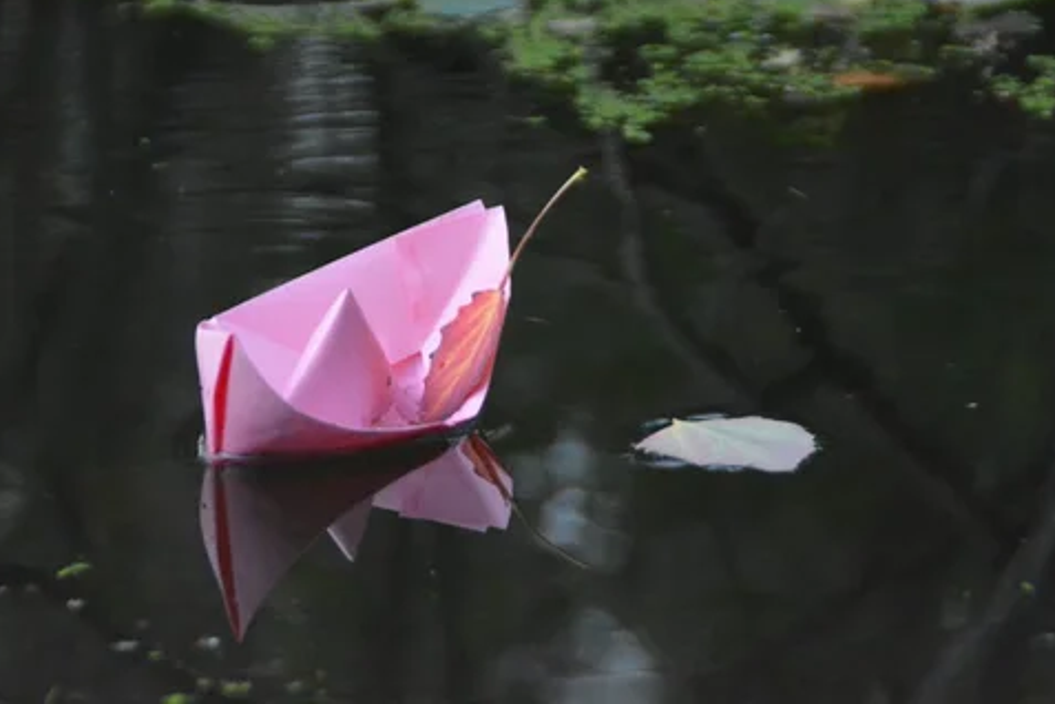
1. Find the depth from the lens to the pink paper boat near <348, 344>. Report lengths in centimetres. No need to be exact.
90 centimetres
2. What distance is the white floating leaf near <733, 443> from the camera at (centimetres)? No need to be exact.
95 centimetres
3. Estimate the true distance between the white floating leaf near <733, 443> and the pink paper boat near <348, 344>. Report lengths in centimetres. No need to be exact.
14 centimetres
